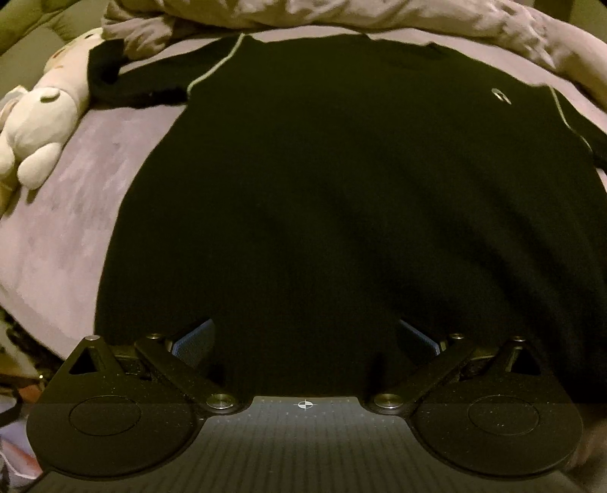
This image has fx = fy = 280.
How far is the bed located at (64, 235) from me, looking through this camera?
It's roughly 0.270 m from the lens.
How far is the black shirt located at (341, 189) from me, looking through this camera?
It's roughly 0.246 m from the lens.
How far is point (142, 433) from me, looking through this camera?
It's roughly 0.045 m from the lens.
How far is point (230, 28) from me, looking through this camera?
It's roughly 0.539 m from the lens.
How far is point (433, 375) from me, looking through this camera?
It's roughly 0.073 m from the lens.
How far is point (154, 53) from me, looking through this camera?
It's roughly 0.521 m from the lens.
